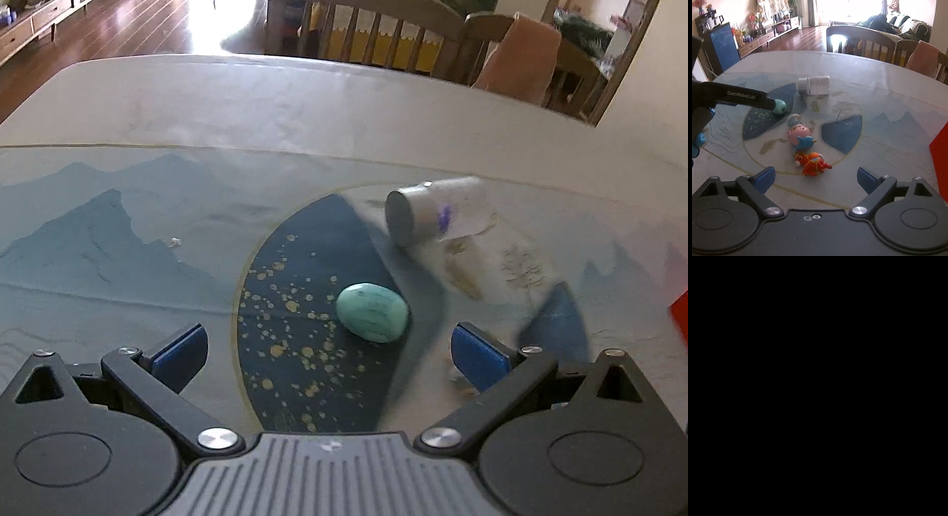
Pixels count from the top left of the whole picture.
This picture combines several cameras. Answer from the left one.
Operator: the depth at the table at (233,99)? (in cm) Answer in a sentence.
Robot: The table at (233,99) is at a depth of 34.4 centimetres.
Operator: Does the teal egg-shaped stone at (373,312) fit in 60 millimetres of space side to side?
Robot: yes
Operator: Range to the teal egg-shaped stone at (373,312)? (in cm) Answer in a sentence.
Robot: From where the picture was taken, the teal egg-shaped stone at (373,312) is about 19.8 centimetres away.
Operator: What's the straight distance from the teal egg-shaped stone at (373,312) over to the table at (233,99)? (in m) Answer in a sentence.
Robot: The vector from the teal egg-shaped stone at (373,312) to the table at (233,99) has a length of 0.253 metres.
